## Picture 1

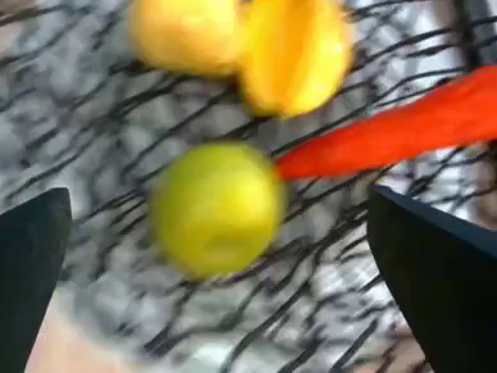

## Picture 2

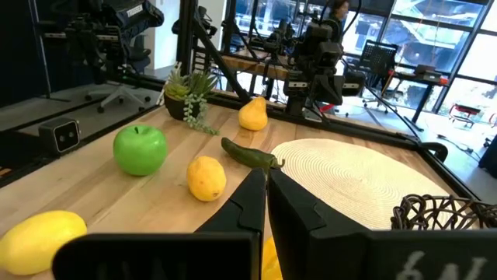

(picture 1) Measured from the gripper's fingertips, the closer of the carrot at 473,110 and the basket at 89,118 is the carrot.
